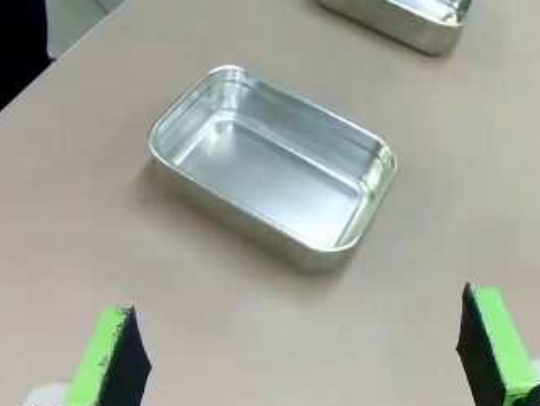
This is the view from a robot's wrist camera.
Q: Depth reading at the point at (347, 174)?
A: about 527 millimeters
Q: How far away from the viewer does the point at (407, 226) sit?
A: about 513 millimeters
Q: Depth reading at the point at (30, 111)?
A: about 518 millimeters
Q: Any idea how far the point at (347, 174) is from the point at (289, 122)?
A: about 70 millimeters
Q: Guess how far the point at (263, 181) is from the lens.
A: about 516 millimeters
